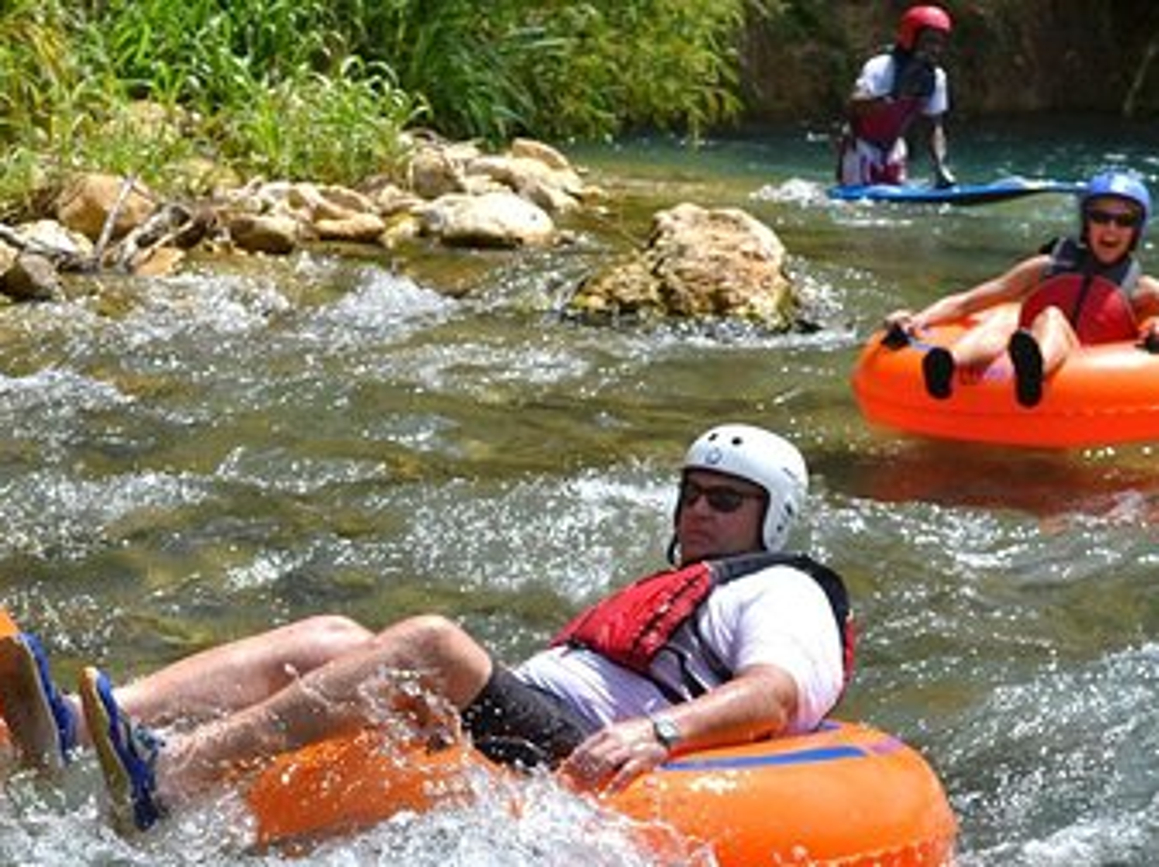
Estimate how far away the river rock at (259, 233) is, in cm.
1342.2
